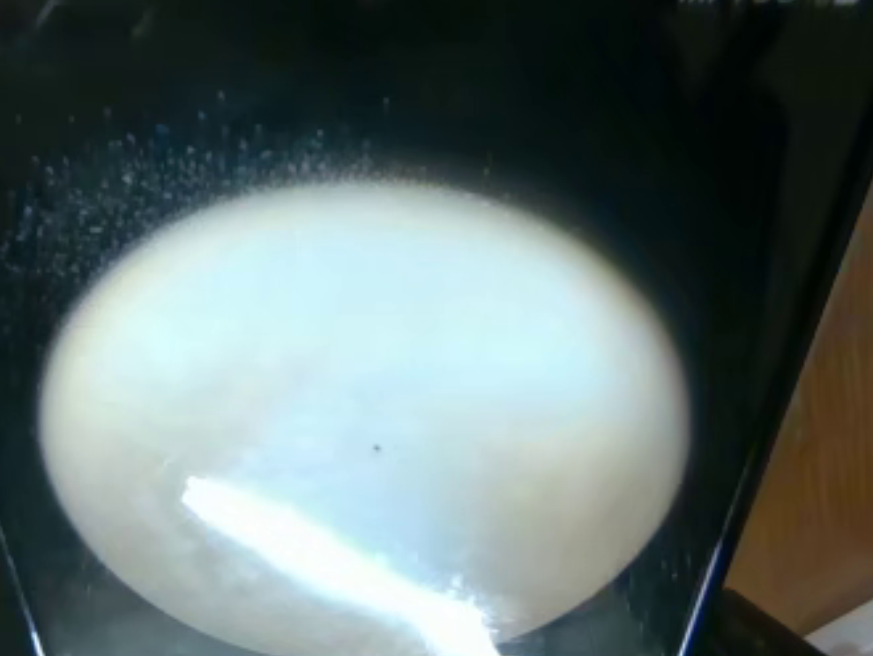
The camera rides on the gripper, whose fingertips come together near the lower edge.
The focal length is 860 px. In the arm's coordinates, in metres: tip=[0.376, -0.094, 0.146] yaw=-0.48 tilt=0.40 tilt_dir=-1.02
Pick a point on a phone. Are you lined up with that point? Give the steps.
Phone: at (154, 56)
Where the gripper would land: (368, 631)
Error right in the image ≈ -0.013 m
Error up in the image ≈ 0.063 m
Image right, in the arm's axes = (cos(yaw), sin(yaw)) = (cos(-0.48), sin(-0.48)) = (0.887, -0.462)
Image up, in the arm's axes = (-sin(yaw), cos(yaw)) = (0.462, 0.887)
Move = error right × image right + error up × image up = -0.013 × (0.887, -0.462) + 0.063 × (0.462, 0.887) = (0.018, 0.062) m
Goal = tip + move = (0.376, -0.094) + (0.018, 0.062) = (0.394, -0.032) m
Length of the move = √(0.018² + 0.062²) = 0.065 m
Lined up (within 0.02 m)? 0.065 ≥ 0.02, so no
